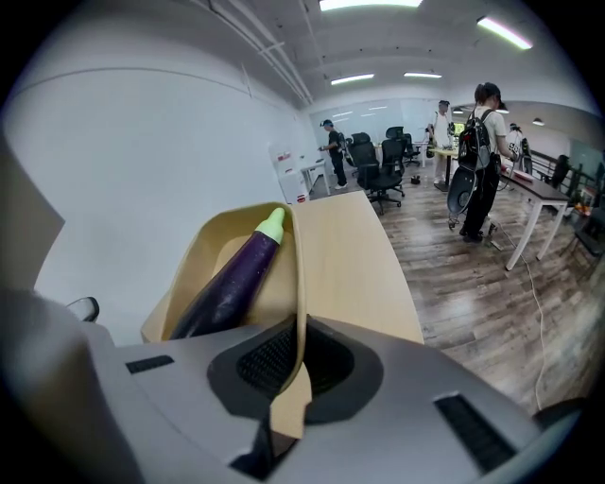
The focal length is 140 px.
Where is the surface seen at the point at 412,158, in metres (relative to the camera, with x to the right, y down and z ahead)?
(3.380, -2.622, 3.384)

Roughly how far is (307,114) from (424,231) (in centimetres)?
463.0

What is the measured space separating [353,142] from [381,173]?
65.3 centimetres

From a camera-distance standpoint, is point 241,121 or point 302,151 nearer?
point 241,121

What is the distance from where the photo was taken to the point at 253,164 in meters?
1.397

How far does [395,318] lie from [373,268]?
0.138 metres

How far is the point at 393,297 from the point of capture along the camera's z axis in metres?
0.265

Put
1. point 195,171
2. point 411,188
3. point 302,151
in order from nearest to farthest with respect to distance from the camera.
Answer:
point 195,171 < point 411,188 < point 302,151

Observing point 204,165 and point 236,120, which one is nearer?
point 204,165

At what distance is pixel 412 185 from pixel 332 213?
9.037 feet

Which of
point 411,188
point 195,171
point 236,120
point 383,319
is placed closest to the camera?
point 383,319

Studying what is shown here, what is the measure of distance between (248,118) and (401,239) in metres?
2.197

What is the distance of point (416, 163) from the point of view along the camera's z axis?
3.328m

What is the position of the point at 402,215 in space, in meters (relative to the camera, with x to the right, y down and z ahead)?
(1.317, -0.374, 1.661)

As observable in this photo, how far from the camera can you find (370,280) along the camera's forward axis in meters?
0.321

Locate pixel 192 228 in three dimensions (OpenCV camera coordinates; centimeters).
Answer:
(-67.9, -9.1, 74.5)

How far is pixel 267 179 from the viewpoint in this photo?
1638mm

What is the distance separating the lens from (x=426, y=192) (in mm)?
1943

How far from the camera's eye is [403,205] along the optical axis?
6.022 ft

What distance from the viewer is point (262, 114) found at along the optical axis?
5.164 feet

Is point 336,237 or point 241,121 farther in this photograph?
point 241,121

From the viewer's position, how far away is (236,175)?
1150mm

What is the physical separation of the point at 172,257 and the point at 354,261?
0.879 m
